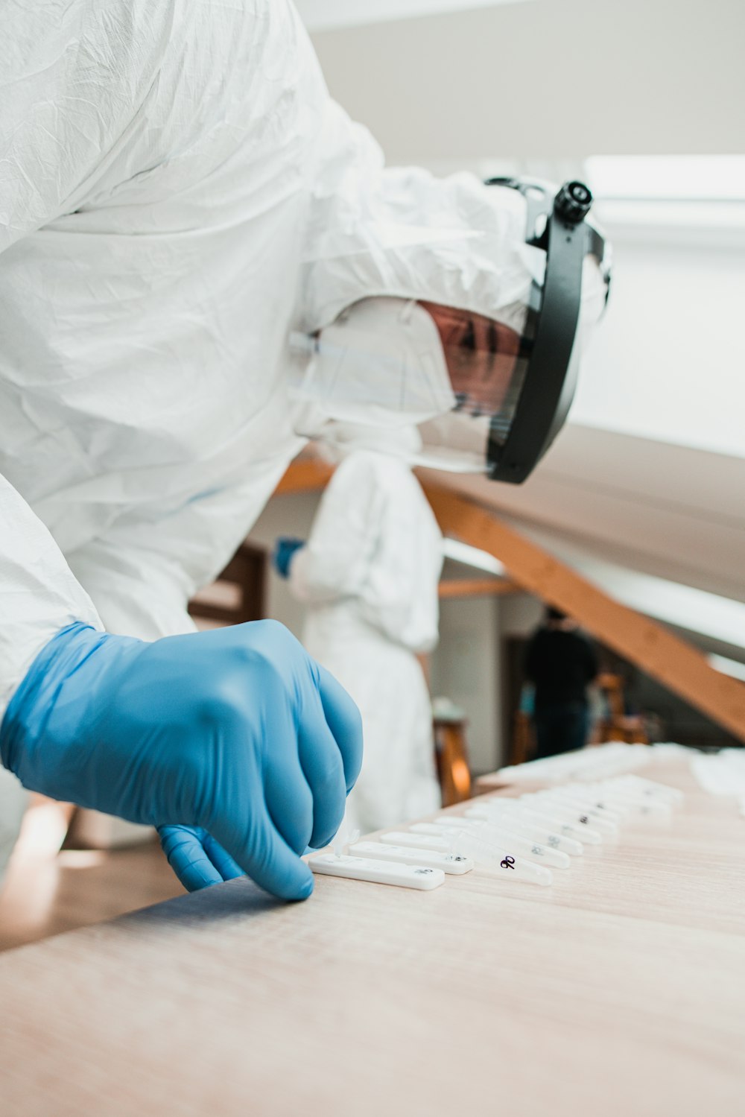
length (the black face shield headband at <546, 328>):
250 millimetres
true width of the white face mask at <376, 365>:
121 millimetres
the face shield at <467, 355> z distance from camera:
788 millimetres
